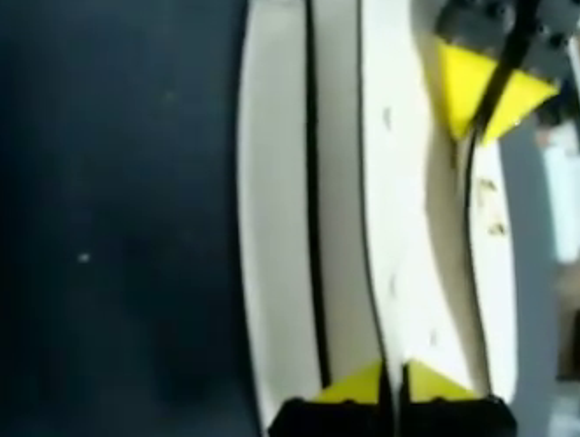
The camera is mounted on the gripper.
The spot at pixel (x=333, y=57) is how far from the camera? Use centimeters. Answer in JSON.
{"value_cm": 14.0}
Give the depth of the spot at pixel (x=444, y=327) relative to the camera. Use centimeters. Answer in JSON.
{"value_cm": 12.6}
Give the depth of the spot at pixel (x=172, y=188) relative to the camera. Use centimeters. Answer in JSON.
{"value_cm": 11.5}
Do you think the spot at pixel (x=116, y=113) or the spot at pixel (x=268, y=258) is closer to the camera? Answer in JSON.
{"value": "spot at pixel (x=116, y=113)"}
